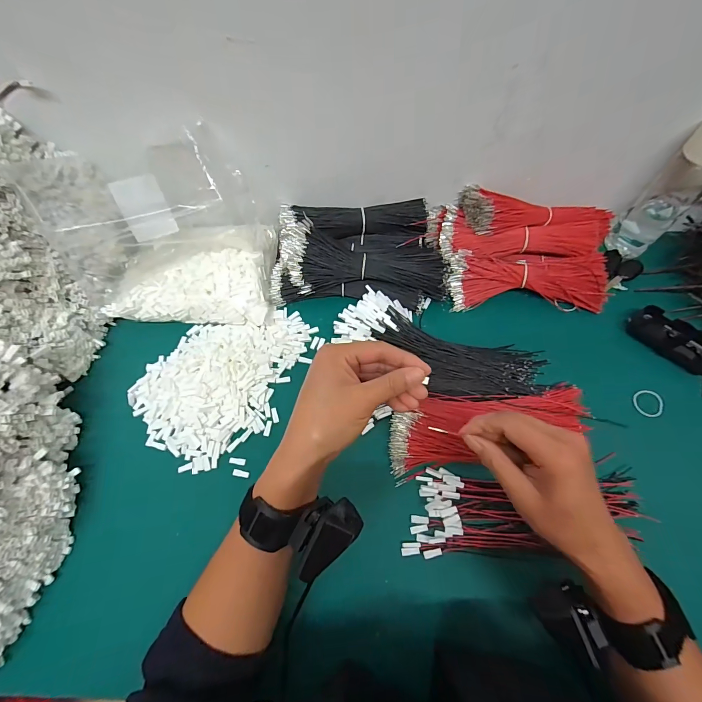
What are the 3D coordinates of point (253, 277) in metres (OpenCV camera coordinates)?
(-0.140, -0.106, 0.493)

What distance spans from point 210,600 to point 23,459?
26.5 centimetres

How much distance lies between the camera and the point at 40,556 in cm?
35.8

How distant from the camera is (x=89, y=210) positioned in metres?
0.475

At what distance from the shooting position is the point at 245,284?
487mm

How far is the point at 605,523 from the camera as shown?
251 millimetres

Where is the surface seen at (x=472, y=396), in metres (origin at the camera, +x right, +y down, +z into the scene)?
(0.157, 0.058, 0.444)

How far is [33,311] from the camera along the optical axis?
0.441 metres

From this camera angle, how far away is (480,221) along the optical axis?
48.9 cm

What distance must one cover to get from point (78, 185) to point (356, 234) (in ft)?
1.260

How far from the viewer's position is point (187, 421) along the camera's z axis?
17.16 inches

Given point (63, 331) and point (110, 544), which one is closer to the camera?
point (63, 331)

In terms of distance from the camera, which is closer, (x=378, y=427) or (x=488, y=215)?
(x=378, y=427)

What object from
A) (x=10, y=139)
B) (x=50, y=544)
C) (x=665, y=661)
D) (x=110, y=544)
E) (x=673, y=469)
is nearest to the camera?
(x=665, y=661)

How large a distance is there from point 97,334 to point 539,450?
1.863 ft

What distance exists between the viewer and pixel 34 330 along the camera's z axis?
43.7cm

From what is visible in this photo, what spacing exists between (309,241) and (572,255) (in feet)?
1.249

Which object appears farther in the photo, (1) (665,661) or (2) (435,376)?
(2) (435,376)

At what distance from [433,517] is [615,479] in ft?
0.732

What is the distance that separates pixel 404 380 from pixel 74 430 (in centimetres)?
42.4

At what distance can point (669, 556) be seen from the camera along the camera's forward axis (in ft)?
2.017

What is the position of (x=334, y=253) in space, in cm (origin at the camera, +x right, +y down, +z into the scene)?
(-2.3, -13.9, 48.5)

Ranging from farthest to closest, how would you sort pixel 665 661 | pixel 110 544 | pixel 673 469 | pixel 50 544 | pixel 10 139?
pixel 673 469, pixel 110 544, pixel 10 139, pixel 50 544, pixel 665 661
